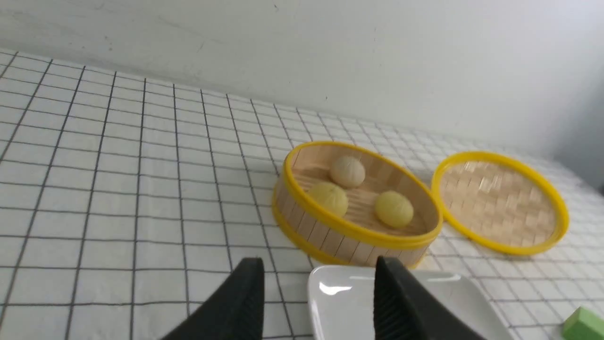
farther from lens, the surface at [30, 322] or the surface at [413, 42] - The surface at [413, 42]
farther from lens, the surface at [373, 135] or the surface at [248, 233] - The surface at [373, 135]
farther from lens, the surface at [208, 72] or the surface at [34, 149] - The surface at [208, 72]
